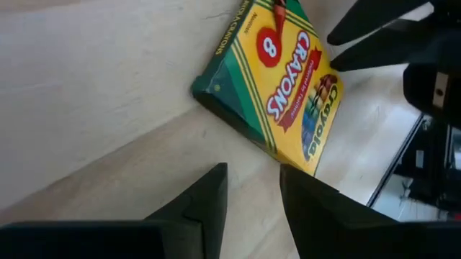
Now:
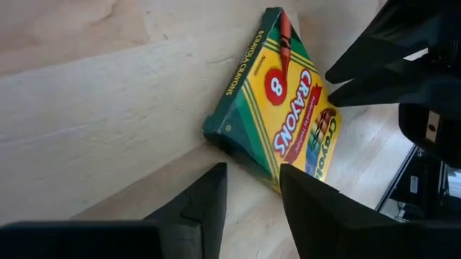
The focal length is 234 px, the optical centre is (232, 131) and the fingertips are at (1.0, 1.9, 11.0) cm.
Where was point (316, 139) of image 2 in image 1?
[314, 106]
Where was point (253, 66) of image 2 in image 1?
[243, 24]
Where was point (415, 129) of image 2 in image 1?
[421, 95]
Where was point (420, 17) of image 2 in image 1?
out of view
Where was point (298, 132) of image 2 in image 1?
[294, 97]
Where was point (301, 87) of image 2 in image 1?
[298, 49]
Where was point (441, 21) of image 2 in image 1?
out of view
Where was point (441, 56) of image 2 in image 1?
[449, 12]
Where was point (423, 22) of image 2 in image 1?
out of view
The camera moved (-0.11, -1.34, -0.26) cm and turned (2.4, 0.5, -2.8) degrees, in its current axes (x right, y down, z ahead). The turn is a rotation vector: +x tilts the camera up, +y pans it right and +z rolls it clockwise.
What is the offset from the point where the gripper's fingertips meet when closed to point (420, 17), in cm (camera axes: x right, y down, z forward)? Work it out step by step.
In image 1: out of view, so can't triangulate
Depth by eye ≈ 12.9 cm
Right of the camera ≈ 10.5 cm
Down from the camera ≈ -6.4 cm
Offset = (right, down, depth) - fingertips = (10.5, -6.4, 12.9) - (1.0, 1.9, 11.0) = (9.5, -8.3, 1.9) cm
Between the fingers? no
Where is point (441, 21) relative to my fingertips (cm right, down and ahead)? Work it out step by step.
In image 1: out of view, so can't triangulate
Depth by eye ≈ 11.8 cm
Right of the camera ≈ 10.7 cm
Down from the camera ≈ -5.6 cm
Offset = (right, down, depth) - fingertips = (10.7, -5.6, 11.8) - (1.0, 1.9, 11.0) = (9.7, -7.5, 0.8) cm
Between the fingers? no
